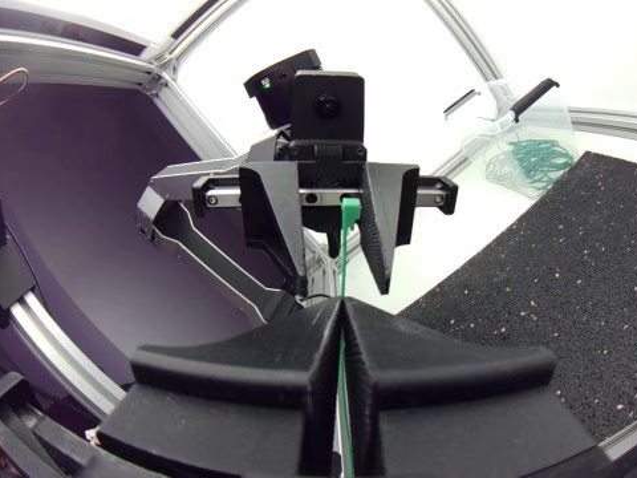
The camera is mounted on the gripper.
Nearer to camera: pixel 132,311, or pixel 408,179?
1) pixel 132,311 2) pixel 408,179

2) pixel 408,179

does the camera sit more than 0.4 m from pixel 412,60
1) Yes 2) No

1) Yes

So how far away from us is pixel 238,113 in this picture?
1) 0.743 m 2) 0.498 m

1) 0.743 m

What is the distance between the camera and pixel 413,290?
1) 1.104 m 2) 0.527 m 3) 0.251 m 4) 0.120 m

2) 0.527 m

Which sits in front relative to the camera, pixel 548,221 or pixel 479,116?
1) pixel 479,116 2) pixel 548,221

2) pixel 548,221

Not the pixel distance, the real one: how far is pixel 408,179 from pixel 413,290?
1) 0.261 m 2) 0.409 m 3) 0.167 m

2) 0.409 m

